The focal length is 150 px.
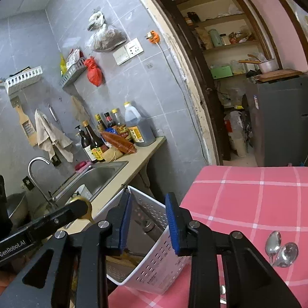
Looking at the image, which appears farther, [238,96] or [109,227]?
[238,96]

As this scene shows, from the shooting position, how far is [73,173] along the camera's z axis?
2.809ft

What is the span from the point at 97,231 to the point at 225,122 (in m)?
1.549

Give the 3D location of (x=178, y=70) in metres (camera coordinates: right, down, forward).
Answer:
(0.111, -0.367, 0.565)

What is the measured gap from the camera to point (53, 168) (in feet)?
2.429

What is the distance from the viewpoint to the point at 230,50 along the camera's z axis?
124.7cm

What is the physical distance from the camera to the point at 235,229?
224 mm

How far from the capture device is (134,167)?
1.989ft

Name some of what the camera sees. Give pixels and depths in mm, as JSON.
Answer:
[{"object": "pink checked cloth", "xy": [252, 197], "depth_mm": 254}, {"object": "steel toothed scraper", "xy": [147, 225], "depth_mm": 206}, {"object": "basket", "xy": [165, 256], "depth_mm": 152}, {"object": "gold spoon", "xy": [89, 209], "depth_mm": 138}, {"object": "sink", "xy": [96, 177], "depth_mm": 818}]

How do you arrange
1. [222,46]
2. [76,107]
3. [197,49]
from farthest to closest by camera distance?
[222,46]
[197,49]
[76,107]

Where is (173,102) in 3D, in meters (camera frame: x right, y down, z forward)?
(0.094, -0.246, 0.661)

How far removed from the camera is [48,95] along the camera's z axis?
72.1cm

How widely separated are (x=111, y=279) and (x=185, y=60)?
0.710m

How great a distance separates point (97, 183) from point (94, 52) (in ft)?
2.625

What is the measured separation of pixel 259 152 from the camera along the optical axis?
107.0 cm

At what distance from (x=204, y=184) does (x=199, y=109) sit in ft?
1.308

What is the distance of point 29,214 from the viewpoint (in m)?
0.491

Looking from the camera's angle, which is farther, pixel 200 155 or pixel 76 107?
pixel 76 107
